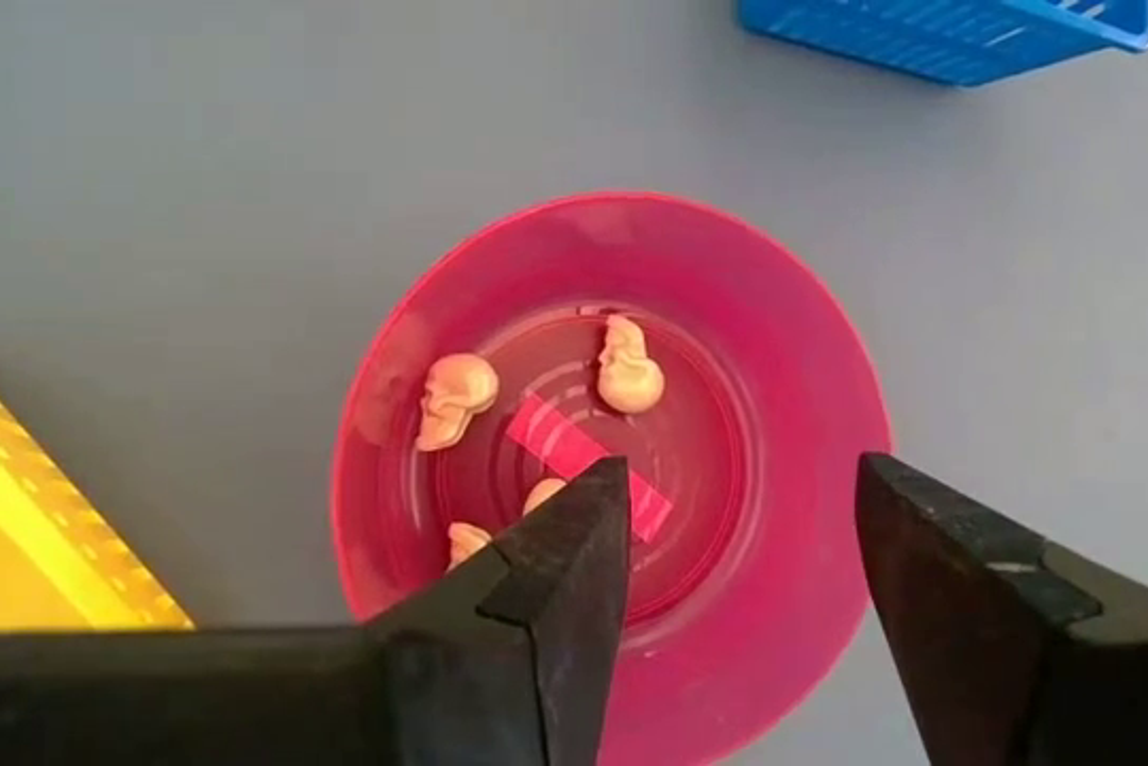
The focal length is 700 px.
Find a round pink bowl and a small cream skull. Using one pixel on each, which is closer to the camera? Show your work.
Round pink bowl: at (747, 603), depth ≈ 18.0 cm
Small cream skull: at (458, 386), depth ≈ 15.7 cm
Depths: 15.7 < 18.0
Answer: small cream skull
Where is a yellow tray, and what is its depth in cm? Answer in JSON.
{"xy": [79, 586], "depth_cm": 9.6}
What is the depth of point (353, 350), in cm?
16.2
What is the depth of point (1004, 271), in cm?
23.6
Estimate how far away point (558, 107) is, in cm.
18.4
